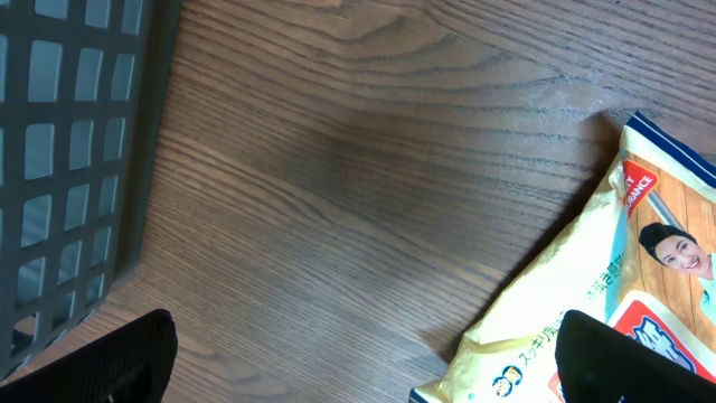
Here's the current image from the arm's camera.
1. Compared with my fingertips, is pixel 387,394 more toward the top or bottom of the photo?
Bottom.
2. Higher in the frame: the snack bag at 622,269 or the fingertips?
The snack bag at 622,269.
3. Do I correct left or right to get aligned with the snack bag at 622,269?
Right.
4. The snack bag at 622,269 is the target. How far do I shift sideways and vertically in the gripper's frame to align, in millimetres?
136 mm to the right / 40 mm down.
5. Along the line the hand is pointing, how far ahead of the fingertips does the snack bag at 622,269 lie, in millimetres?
Around 81 mm.
